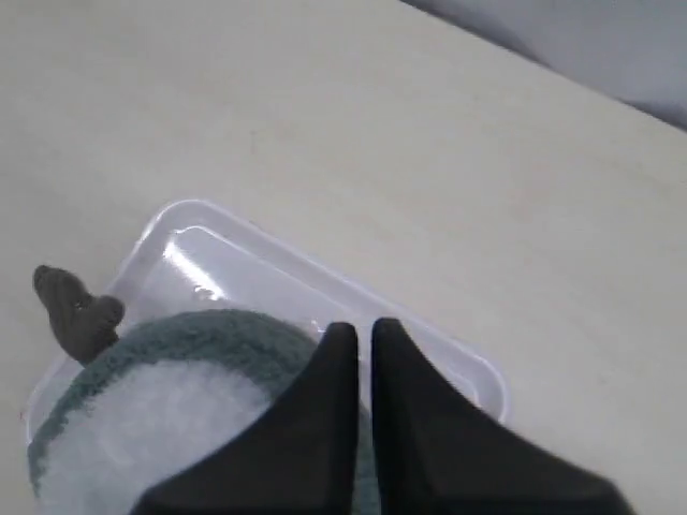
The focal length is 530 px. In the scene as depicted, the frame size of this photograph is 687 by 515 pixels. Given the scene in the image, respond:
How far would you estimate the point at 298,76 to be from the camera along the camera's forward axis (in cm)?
39.2

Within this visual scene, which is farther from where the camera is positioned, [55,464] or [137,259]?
[137,259]

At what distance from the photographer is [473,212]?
1.201ft

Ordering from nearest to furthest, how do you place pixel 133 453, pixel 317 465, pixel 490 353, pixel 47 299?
pixel 317 465, pixel 133 453, pixel 47 299, pixel 490 353

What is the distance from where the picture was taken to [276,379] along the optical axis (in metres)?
0.18

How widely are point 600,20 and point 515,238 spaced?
5.76 inches

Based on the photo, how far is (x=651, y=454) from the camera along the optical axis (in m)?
0.33

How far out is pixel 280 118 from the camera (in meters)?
0.38

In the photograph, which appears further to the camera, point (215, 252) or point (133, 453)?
point (215, 252)

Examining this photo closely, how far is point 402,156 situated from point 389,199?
0.109 ft

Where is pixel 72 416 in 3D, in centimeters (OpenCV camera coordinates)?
(-8.7, 5.8, 17.3)

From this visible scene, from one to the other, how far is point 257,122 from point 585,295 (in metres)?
0.26

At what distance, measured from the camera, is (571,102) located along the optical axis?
0.38 m

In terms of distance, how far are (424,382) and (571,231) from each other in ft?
1.02

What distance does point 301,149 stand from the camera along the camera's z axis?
1.242 feet

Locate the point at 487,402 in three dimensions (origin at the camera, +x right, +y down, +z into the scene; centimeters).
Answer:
(9.2, 10.5, 33.6)

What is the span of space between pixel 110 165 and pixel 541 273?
0.31m

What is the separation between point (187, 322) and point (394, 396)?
0.428ft

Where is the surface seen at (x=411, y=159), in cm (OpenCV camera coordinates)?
(4.9, -5.5, 37.6)

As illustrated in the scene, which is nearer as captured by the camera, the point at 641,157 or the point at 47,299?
the point at 47,299

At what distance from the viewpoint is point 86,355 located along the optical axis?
209mm

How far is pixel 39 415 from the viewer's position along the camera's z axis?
33.6 cm

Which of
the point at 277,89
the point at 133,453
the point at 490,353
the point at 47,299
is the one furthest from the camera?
the point at 277,89
